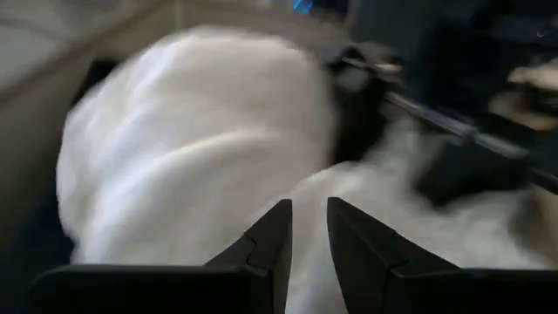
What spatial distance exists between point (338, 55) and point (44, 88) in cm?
20.1

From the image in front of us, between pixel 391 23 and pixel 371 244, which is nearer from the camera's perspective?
pixel 371 244

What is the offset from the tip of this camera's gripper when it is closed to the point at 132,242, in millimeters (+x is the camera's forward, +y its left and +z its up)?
(6, 71, -15)

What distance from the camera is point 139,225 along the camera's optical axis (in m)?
0.117

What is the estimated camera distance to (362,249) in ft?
0.226

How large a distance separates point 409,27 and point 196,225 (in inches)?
4.86

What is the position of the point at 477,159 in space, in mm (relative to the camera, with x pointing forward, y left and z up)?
(133, -94, 0)

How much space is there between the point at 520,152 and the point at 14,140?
0.902 ft

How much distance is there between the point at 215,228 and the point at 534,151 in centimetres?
14.3

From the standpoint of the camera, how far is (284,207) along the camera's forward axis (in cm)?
9.3

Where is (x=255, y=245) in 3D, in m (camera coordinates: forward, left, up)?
(0.066, 0.006, -0.020)

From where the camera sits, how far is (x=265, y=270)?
0.055 m

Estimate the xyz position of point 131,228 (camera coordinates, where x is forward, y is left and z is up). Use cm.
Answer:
(11.6, 6.2, -2.9)

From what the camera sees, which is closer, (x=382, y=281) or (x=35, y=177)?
(x=382, y=281)

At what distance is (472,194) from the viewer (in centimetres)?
13.9

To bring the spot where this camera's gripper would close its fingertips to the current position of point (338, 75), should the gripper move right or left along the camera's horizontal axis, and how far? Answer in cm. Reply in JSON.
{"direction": "right", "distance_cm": 2.9}

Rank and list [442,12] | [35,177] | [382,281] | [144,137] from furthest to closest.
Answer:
[35,177], [144,137], [442,12], [382,281]

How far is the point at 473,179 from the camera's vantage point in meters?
0.136

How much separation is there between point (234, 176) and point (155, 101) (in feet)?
0.199

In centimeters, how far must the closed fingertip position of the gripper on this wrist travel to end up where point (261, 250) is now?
4.8

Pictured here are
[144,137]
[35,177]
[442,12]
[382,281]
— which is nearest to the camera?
[382,281]

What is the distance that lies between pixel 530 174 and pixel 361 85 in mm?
100

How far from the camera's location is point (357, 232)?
0.073 metres

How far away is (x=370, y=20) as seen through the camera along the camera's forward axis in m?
0.126

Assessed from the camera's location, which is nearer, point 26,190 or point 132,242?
point 132,242

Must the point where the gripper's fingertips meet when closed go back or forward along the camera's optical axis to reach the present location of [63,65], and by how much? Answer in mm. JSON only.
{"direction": "forward", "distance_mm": 89}

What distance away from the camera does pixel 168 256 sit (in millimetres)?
117
